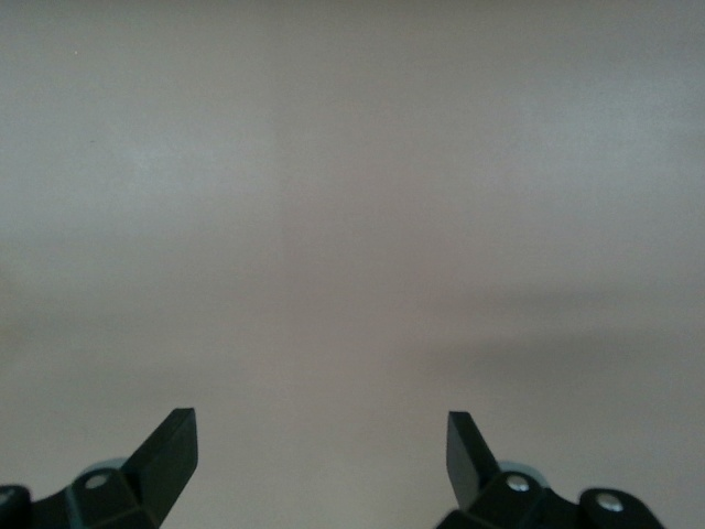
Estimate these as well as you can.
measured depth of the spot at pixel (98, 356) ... 53.7 centimeters
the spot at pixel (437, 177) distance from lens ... 50.7 centimeters
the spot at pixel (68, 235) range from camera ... 52.1 centimeters
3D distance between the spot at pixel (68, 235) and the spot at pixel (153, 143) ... 15.6 centimeters
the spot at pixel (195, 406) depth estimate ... 54.1 centimeters
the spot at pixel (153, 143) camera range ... 50.7 centimeters
